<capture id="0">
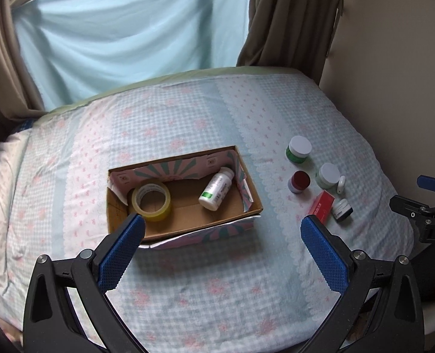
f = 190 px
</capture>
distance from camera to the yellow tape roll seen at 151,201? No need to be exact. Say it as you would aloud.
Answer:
Eighteen inches
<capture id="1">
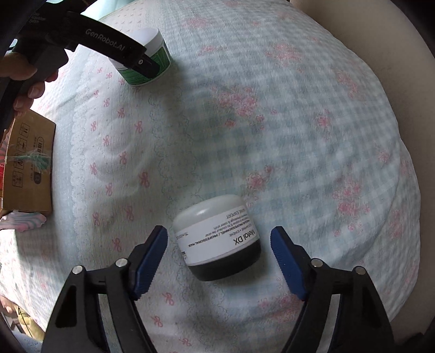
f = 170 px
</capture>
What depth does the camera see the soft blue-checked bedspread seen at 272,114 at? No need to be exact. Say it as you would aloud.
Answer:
Six inches
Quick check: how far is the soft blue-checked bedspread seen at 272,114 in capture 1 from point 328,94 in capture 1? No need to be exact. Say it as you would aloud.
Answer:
Three inches
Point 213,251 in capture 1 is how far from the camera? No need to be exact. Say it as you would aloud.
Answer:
Four inches
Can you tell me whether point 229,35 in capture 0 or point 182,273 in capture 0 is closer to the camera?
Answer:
Point 182,273 in capture 0
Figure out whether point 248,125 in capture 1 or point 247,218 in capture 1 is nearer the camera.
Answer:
Point 247,218 in capture 1
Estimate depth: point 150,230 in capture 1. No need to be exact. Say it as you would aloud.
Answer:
Six inches
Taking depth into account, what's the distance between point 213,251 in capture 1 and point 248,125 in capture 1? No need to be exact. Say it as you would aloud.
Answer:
Five inches
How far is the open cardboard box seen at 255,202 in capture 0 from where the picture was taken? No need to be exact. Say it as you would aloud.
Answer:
Fifteen inches
